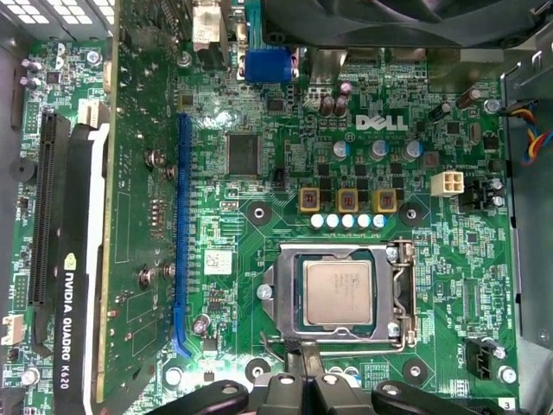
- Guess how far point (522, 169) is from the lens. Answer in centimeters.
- 17.3cm
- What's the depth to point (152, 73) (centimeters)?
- 12.4cm
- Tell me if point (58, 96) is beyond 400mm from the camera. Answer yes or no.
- no
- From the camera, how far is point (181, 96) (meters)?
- 0.172m
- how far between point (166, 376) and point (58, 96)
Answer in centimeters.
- 14.8cm
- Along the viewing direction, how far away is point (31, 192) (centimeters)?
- 16.6cm
